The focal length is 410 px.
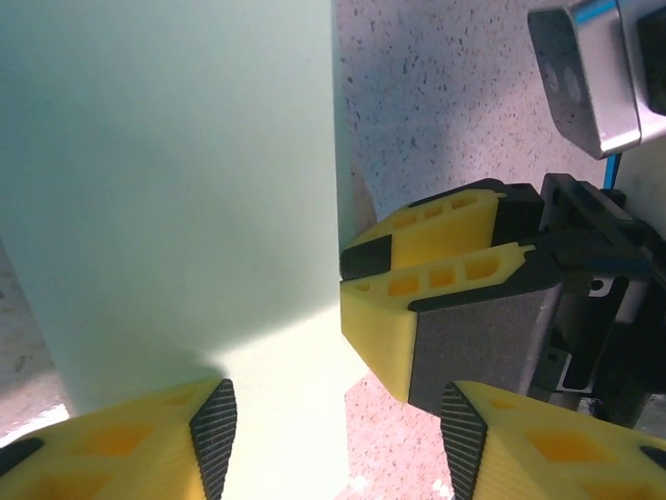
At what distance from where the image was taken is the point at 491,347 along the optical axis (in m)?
0.110

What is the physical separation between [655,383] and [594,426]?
0.161ft

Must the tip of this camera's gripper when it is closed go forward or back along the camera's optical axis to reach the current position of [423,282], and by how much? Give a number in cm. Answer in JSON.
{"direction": "forward", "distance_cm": 2.8}

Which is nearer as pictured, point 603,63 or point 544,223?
point 603,63

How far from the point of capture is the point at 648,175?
0.398ft

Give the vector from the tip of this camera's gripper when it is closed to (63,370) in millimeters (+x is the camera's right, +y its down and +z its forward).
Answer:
(-64, -6, 1)

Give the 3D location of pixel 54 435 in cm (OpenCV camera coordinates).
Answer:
(-4.4, 2.9, 6.3)

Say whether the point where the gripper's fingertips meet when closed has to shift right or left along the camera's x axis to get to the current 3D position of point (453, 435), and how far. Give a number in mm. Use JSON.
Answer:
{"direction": "right", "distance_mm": 24}

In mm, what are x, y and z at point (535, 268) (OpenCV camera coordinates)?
(53, 5, 106)

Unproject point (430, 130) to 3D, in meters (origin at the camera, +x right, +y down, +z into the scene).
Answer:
(0.046, -0.057, 0.193)

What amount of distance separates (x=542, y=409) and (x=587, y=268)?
4.6cm

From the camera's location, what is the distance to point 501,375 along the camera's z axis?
0.113 meters

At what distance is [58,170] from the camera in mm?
79

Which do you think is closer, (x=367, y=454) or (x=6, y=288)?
(x=6, y=288)

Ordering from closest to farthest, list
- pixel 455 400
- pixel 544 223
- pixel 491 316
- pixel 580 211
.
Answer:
pixel 455 400, pixel 491 316, pixel 580 211, pixel 544 223

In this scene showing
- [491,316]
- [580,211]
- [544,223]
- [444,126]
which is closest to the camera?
[491,316]

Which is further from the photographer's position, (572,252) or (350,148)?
(350,148)

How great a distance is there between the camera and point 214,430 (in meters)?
0.079

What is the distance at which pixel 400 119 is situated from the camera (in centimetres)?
17.5

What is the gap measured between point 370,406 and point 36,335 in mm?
155

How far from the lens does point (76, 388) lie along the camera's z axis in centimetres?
9.5

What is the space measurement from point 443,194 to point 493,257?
0.055 meters

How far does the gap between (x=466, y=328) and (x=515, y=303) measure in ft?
0.047

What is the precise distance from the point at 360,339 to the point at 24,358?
0.090 meters

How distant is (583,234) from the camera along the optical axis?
11.3 cm

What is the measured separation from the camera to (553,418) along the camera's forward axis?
0.069 meters

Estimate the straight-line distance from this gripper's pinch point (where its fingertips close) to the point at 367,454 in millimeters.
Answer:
144
